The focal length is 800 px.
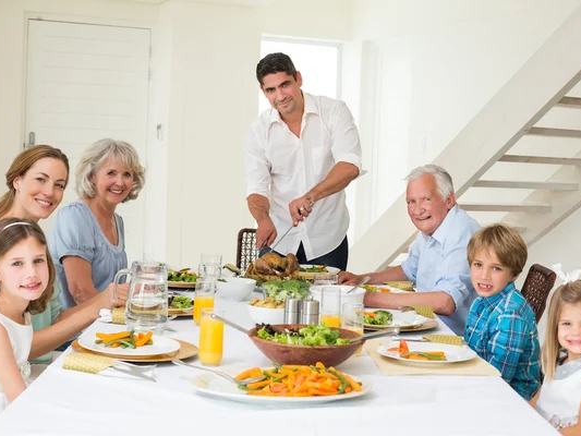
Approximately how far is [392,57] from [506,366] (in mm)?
5624

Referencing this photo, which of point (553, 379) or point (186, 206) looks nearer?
point (553, 379)

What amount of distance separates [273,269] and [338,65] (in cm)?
546

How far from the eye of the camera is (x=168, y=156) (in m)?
6.65

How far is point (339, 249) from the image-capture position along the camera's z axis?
3.87 meters

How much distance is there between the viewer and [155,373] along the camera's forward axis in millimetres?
1658

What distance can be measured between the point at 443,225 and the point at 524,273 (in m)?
2.94

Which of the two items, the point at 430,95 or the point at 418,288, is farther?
the point at 430,95

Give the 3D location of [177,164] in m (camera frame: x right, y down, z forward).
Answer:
(-0.94, -0.45, 6.67)

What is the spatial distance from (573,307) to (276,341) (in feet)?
2.77

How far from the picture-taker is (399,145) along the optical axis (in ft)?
24.1

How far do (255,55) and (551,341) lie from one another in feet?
16.6

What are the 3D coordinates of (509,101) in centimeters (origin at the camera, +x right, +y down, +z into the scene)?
(119, -63, 438)

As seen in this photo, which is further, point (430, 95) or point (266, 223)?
point (430, 95)

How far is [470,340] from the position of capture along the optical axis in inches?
92.7

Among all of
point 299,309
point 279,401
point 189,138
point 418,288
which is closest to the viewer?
point 279,401

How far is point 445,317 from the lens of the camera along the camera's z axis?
281 cm

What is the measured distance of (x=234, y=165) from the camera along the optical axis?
6.86 metres

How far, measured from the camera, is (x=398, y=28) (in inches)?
281

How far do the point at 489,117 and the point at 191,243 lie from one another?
10.2 ft

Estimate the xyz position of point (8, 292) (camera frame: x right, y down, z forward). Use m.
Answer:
(-0.72, 0.19, 2.03)

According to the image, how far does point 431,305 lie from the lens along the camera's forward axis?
8.44 ft

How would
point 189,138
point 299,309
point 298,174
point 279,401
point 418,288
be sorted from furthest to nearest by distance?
1. point 189,138
2. point 298,174
3. point 418,288
4. point 299,309
5. point 279,401
